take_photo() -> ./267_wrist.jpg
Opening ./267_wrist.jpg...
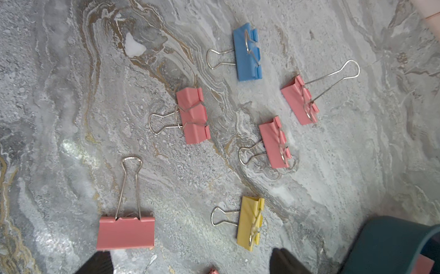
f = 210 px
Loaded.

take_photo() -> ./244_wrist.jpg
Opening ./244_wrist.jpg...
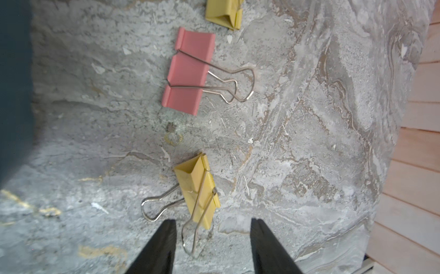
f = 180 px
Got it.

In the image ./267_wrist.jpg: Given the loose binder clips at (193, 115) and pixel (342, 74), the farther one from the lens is pixel (342, 74).
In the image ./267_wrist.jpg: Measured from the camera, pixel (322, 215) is 29 cm away.
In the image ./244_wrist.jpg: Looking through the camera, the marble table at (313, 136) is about 22 cm away.
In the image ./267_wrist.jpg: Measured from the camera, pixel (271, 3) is 25 cm away.
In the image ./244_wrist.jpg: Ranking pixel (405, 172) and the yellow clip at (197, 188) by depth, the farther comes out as pixel (405, 172).
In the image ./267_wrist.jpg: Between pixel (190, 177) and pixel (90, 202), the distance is 10 cm.
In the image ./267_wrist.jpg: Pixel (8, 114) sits 15 cm from the camera.
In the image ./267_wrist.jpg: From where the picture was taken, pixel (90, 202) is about 18 cm away.
